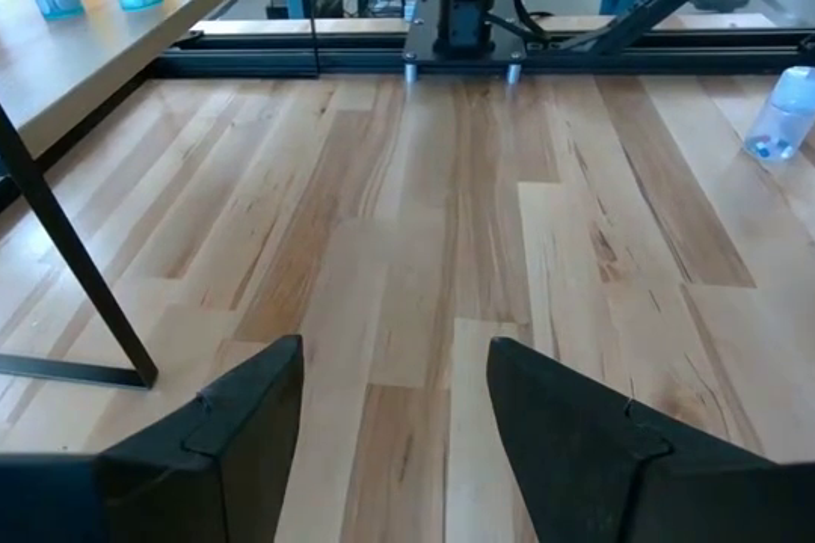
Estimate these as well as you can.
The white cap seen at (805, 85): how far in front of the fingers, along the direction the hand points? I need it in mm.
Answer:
The white cap seen at (805, 85) is 269 millimetres ahead.
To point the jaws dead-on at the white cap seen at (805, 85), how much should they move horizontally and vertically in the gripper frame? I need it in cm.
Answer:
The sideways and vertical offset from the gripper's axis to the white cap seen at (805, 85) is 29.9 centimetres right and 6.5 centimetres up.
